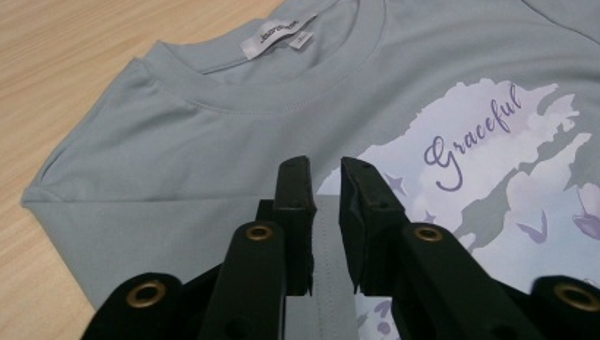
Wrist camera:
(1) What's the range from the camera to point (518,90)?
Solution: 19.9cm
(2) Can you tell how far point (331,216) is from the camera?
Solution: 16.5cm
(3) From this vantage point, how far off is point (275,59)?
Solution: 20.0cm
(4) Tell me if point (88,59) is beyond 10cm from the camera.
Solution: Yes
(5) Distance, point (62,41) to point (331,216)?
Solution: 21.1cm
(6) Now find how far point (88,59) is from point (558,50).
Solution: 31.0cm
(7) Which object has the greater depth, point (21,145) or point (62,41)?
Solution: Point (62,41)
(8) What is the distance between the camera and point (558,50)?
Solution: 21.0cm
